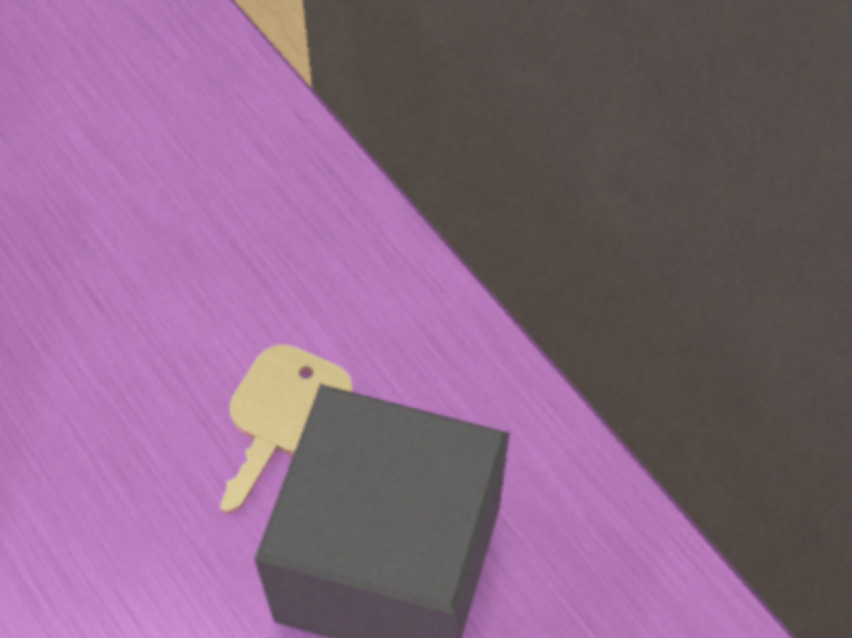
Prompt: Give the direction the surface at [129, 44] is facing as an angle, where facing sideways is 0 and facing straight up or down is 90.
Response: 90 deg.

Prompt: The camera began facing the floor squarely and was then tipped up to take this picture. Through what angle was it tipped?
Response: 32 deg.

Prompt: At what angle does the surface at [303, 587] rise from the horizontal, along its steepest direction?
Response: 90 deg.

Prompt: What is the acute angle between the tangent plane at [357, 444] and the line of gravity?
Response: 90 deg.

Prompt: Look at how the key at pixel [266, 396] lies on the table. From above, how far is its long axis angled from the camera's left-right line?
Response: 64 deg.

